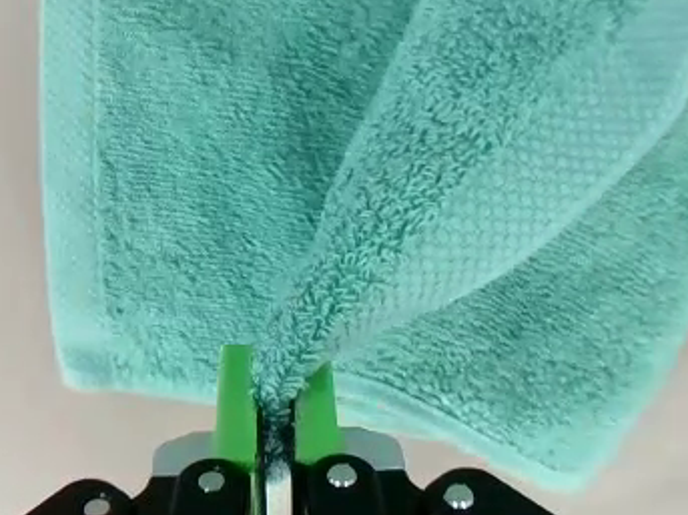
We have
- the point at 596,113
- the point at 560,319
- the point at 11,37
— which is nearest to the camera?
the point at 596,113

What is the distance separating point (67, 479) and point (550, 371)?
166 millimetres

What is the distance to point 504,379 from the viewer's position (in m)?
0.200

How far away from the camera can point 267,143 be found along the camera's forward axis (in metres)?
0.180

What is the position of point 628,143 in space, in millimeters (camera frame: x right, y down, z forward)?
(64, -25, 154)

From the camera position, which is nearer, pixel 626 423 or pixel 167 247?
pixel 167 247

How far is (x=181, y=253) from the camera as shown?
0.631ft

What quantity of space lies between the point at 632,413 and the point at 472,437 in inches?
2.06

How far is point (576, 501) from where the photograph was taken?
9.20 inches

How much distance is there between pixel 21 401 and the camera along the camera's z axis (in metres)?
0.224

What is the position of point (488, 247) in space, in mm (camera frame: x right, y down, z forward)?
(32, -2, 160)

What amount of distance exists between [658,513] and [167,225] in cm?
19.7

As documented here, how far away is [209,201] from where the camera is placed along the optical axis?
18.6 centimetres

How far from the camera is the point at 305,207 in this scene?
0.613 feet

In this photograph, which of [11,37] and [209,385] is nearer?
[11,37]

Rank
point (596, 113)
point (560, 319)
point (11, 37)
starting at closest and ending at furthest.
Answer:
point (596, 113)
point (11, 37)
point (560, 319)

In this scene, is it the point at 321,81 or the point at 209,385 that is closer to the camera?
the point at 321,81

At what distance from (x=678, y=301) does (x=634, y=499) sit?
8.1 centimetres

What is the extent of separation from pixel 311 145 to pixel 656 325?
11.2 cm

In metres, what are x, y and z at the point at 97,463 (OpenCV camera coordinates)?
(-0.083, 0.072, 0.233)

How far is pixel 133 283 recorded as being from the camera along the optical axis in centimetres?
19.7

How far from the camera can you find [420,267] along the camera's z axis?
0.521ft
